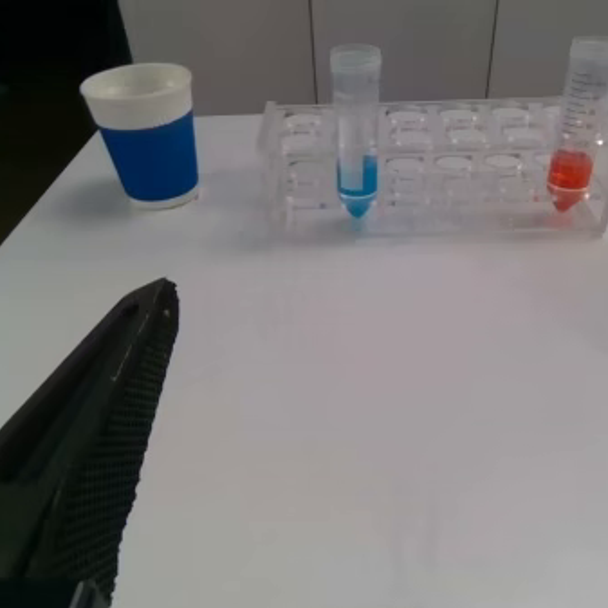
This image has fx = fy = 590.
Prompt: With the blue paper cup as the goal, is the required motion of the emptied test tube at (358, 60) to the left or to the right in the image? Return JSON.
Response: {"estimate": "left"}

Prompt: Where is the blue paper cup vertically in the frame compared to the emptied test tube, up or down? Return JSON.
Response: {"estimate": "down"}

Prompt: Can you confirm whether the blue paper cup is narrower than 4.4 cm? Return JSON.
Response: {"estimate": false}

